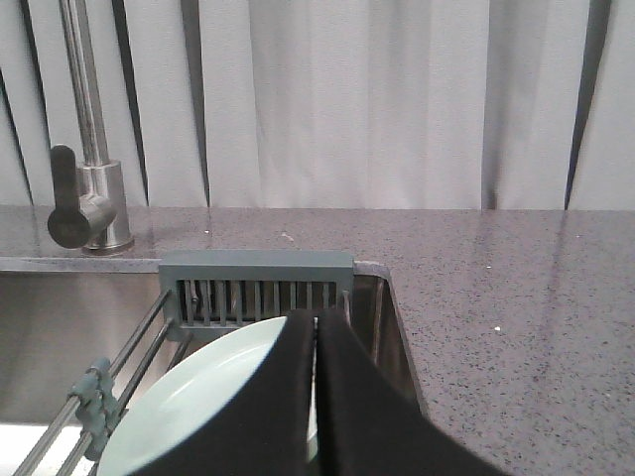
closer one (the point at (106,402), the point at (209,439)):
The point at (209,439).
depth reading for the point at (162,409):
0.38 m.
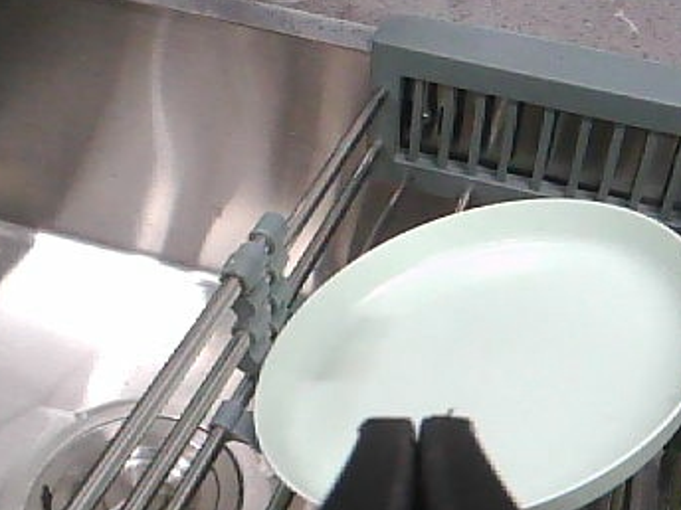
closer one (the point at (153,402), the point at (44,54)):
The point at (153,402).
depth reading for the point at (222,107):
0.57 m.
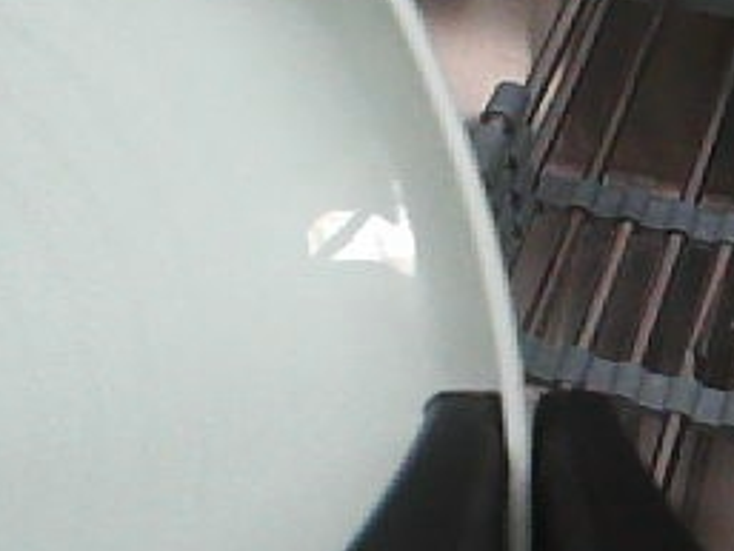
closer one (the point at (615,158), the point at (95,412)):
The point at (95,412).
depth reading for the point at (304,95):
0.15 m.
